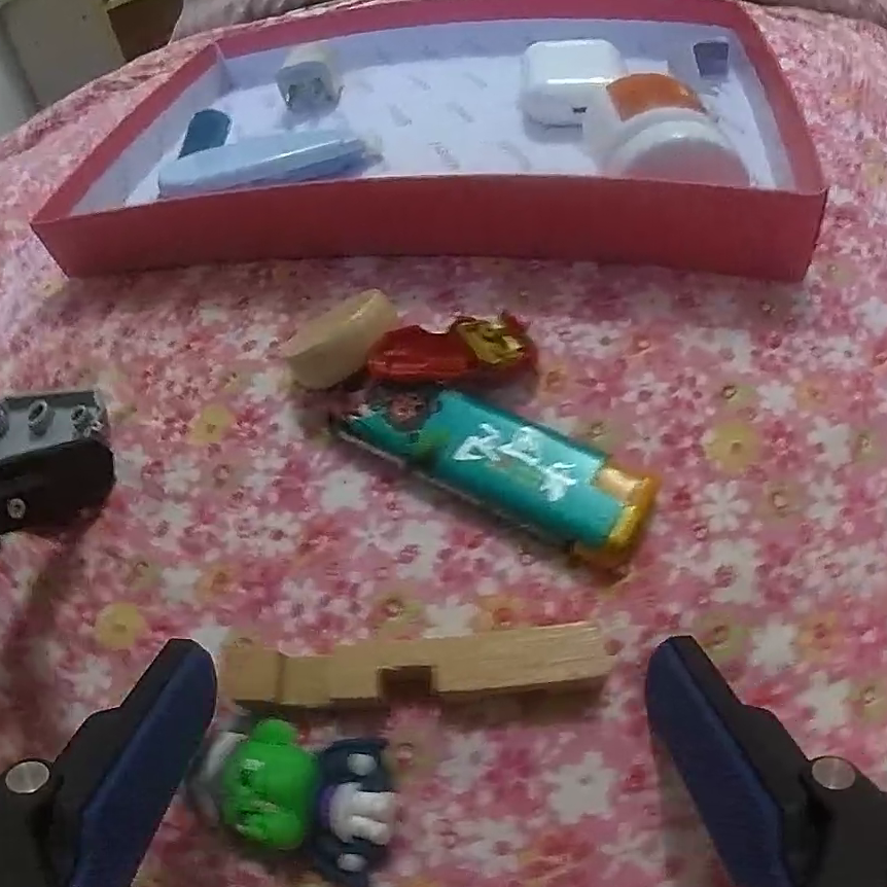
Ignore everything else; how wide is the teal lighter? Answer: 2.2 centimetres
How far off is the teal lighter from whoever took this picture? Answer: 13.4 centimetres
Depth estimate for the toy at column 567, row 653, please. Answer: 11.4 centimetres
